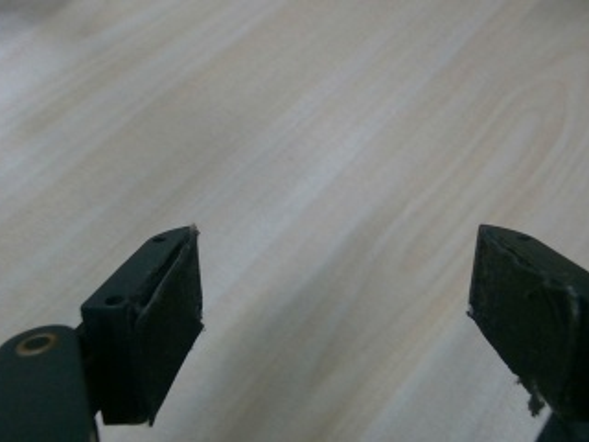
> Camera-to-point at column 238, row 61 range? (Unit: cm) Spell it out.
Nineteen centimetres.
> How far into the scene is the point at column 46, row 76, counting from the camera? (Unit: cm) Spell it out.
Eighteen centimetres.
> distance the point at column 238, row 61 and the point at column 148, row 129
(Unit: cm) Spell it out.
Five centimetres.
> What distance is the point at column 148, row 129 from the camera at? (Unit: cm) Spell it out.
Seventeen centimetres.
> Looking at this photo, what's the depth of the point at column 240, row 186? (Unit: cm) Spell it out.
Sixteen centimetres.
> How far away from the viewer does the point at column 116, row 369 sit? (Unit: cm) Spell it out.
Seven centimetres.
